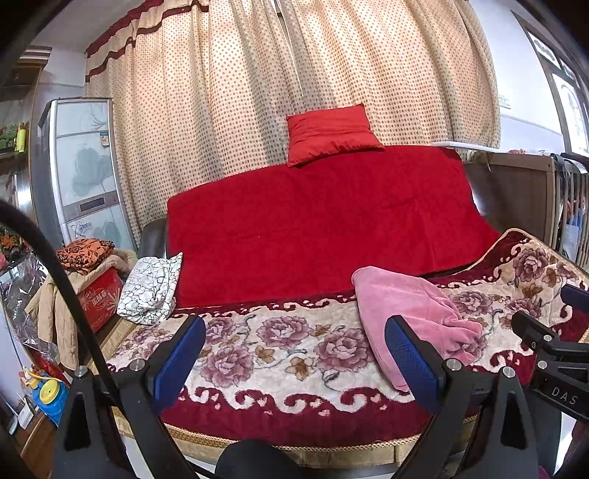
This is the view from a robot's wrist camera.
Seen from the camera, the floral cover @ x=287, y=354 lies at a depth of 473 mm.
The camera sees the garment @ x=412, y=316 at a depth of 341 mm.
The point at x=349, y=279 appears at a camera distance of 714 mm.
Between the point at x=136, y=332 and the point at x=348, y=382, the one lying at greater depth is the point at x=136, y=332.
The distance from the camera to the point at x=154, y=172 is 1064 mm.
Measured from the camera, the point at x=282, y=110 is 985 mm away.
